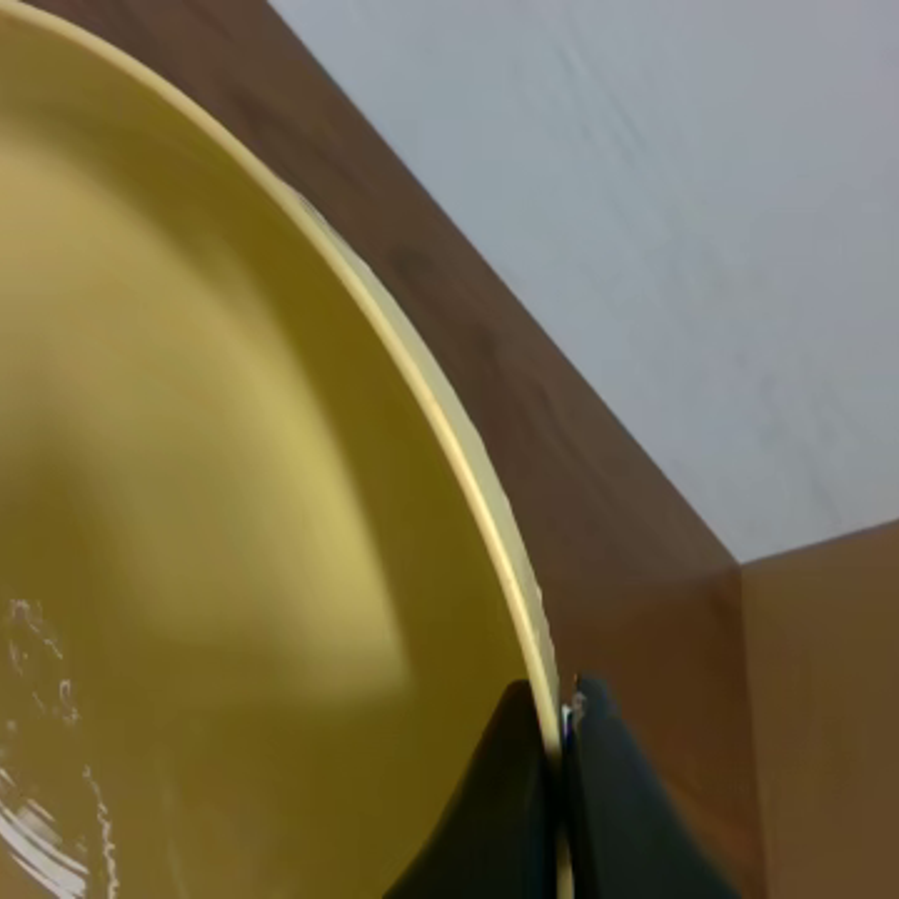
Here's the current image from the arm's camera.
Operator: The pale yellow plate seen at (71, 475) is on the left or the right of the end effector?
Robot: From what I can see, left.
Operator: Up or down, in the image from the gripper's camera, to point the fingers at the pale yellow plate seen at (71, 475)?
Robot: I'd say up.
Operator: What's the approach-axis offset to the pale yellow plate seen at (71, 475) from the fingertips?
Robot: About 4.9cm, forward only.
